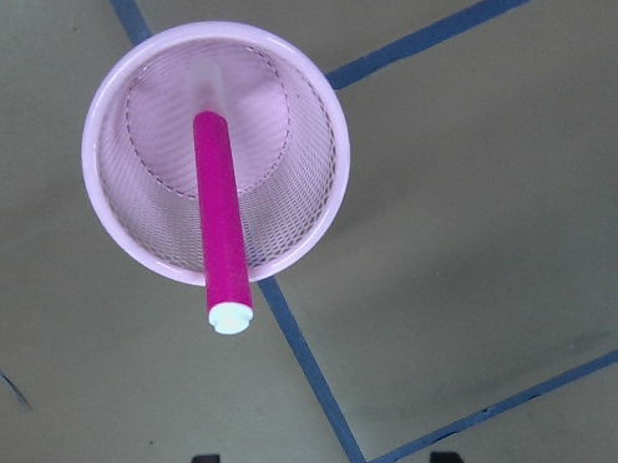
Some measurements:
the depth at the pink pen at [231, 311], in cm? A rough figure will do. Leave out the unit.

18

